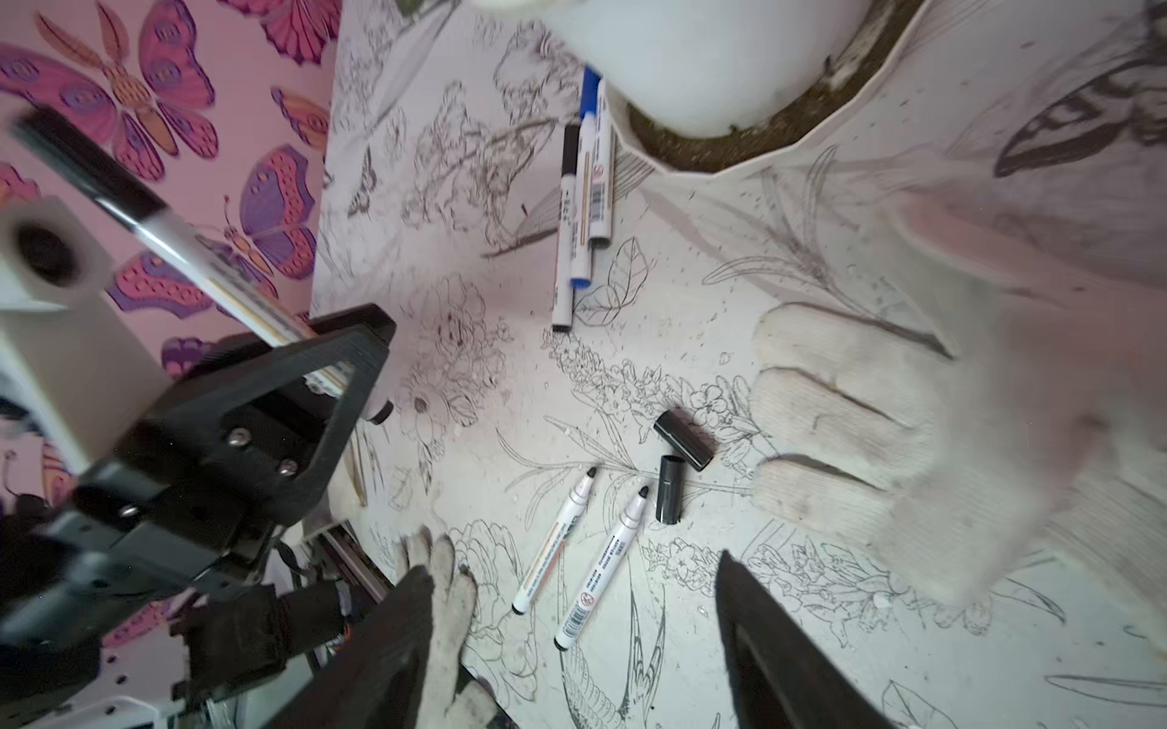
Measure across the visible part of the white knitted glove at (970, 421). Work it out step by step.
True span ≈ 12.9 cm
Endpoints: (942, 601), (1000, 234)
Apparent span = √((1000 − 942)² + (601 − 234)²) = 372 px
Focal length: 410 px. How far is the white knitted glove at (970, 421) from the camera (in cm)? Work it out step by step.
Distance from the camera = focal length × true span / apparent span = 410 × 12.9 / 372 = 14.2 cm
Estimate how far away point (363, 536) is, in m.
0.48
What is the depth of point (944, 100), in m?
0.17
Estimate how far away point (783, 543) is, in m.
0.20
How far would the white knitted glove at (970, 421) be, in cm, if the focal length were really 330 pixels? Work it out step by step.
Distance from the camera = focal length × true span / apparent span = 330 × 12.9 / 372 = 11.4 cm
